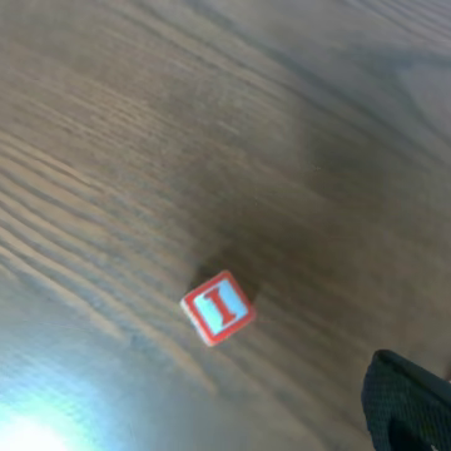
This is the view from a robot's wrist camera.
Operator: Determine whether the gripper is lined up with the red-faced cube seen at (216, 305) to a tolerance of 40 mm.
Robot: no
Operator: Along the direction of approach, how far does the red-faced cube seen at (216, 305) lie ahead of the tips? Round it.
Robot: 11 cm
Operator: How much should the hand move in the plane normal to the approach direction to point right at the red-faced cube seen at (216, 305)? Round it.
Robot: right 2 cm; down 6 cm
